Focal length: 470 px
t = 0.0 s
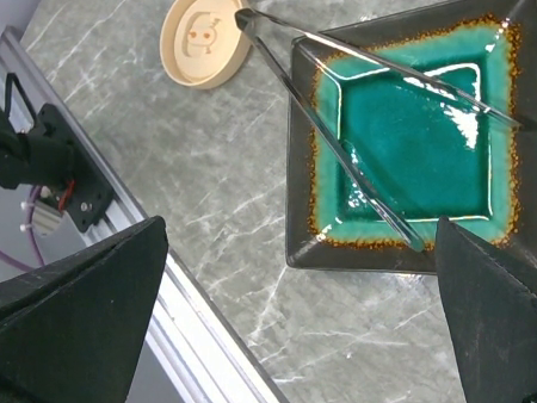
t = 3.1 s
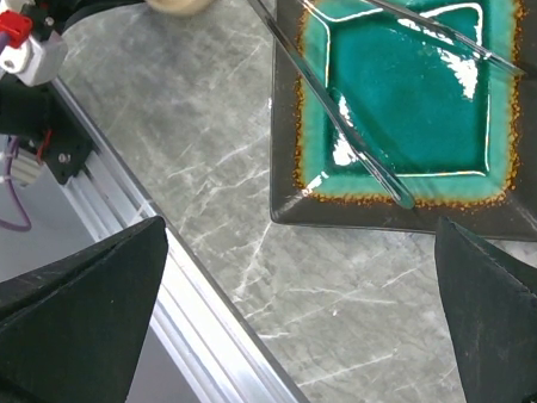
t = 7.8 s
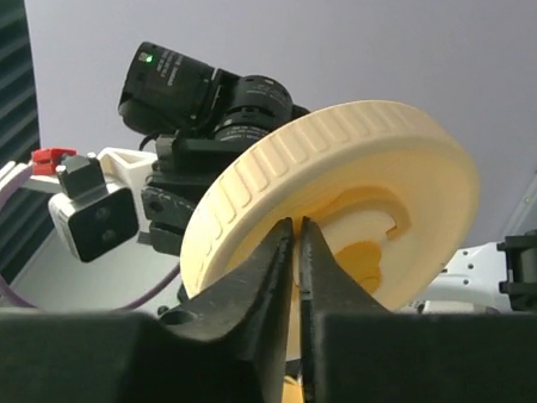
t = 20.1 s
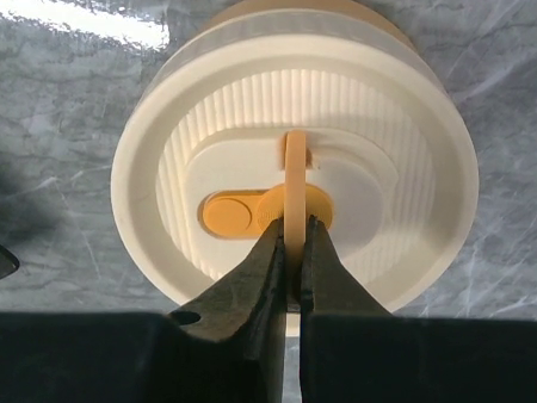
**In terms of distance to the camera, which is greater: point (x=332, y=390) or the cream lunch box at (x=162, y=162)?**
cream lunch box at (x=162, y=162)

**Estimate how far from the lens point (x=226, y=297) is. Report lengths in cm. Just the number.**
8.7

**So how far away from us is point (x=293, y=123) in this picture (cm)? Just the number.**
13.4

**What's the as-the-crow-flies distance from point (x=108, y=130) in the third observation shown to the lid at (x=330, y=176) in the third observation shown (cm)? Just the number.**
79.6

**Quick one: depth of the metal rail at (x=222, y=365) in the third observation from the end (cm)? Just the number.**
44.8

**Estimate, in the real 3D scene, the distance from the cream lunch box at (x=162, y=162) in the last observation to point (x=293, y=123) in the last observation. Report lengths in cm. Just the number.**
4.3

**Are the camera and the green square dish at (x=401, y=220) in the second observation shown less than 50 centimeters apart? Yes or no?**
yes

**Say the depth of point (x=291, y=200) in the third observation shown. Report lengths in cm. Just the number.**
13.7

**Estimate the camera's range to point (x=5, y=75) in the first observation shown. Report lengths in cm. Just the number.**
75.1

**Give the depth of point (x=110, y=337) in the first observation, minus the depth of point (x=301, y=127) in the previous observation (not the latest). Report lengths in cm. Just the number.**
-2.0

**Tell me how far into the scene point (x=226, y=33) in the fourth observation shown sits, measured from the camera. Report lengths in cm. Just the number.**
12.5

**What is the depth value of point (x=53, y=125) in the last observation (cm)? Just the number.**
21.9

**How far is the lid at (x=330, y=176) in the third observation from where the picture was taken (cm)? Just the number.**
13.6

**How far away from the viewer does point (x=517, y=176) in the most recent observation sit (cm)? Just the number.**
21.1

